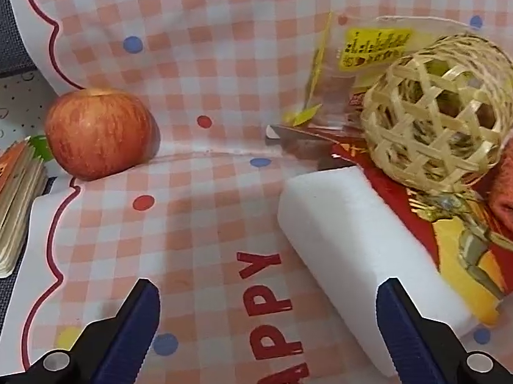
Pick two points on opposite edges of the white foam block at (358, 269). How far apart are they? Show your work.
True size ≈ 4.6 cm
Endpoints: (324, 293), (411, 234)
Size in pixels = √((411 − 324)² + (293 − 234)²) = 105 px
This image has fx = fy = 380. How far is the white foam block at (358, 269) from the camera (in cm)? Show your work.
Distance from the camera = focal length × true size ÷ size in pixels = 380 × 4.6 ÷ 105 = 16.6 cm
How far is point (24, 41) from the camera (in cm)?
22.5
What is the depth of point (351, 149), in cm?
20.6
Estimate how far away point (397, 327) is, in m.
0.095
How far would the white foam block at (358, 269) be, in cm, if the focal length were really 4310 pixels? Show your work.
Distance from the camera = focal length × true size ÷ size in pixels = 4310 × 4.6 ÷ 105 = 188.8 cm
